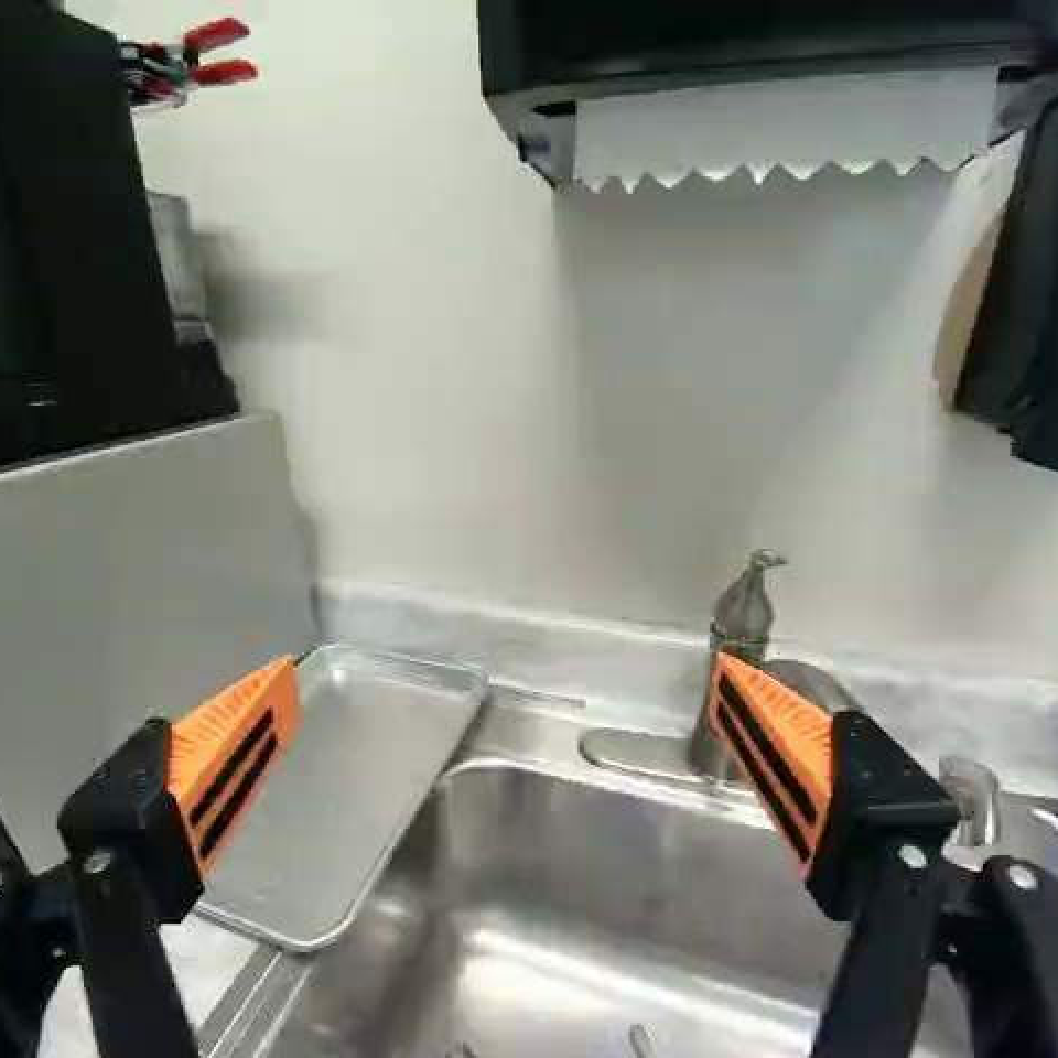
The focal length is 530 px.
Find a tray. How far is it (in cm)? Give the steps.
Position in the image: (384, 717)
Endpoints: (279, 944), (401, 658)
Span in the image = sqrt((401 - 279)^2 + (944 - 658)^2) = 311 px
Physical span: about 31.2 cm
Depth = focal length * physical span / span in the image = 530 * 31.2 / 311 = 53.2 cm
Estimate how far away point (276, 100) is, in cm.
50.1
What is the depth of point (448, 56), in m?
0.446
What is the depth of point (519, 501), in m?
0.579
